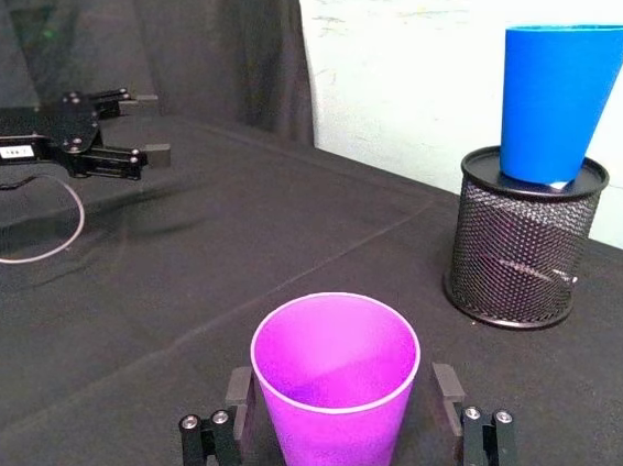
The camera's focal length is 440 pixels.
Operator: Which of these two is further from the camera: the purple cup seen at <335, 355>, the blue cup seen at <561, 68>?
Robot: the blue cup
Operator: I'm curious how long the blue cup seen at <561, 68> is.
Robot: 8.5 centimetres
